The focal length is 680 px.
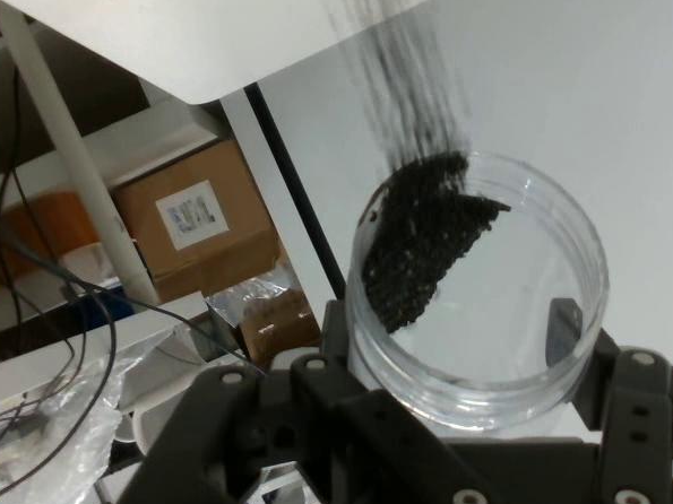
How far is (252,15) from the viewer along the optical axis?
512mm

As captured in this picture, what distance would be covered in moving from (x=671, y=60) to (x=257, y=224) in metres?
0.650

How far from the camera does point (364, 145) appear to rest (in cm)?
100.3

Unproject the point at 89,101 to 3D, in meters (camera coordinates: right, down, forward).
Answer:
(-0.482, -0.296, 1.354)

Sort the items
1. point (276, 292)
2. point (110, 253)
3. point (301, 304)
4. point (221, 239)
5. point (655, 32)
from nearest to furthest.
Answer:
point (655, 32), point (110, 253), point (221, 239), point (276, 292), point (301, 304)

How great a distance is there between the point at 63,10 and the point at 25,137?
954 millimetres

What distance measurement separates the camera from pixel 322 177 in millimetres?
1029

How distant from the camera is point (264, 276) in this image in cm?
119.1

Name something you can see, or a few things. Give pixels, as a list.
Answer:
- jar (516,339)

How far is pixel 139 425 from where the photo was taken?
1.901 metres

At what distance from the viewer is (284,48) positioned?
0.610 meters

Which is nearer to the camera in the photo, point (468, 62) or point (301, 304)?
point (468, 62)

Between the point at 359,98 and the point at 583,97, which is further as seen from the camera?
the point at 359,98

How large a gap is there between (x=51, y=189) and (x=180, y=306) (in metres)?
0.299

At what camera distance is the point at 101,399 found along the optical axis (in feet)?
5.326

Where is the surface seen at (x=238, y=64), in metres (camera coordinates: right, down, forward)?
(-0.086, -0.164, 0.600)

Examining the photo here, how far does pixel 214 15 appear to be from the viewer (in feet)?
1.585

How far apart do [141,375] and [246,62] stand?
145.3 cm
